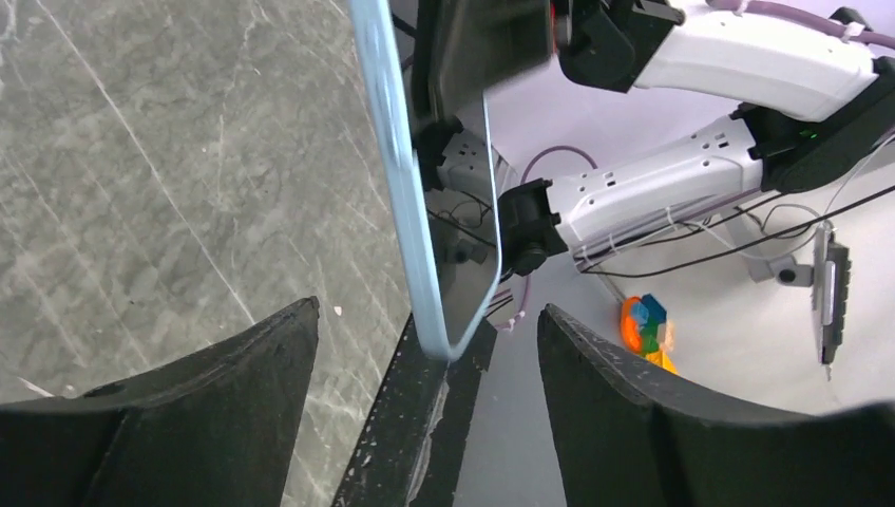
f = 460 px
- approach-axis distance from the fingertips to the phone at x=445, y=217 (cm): 3.5
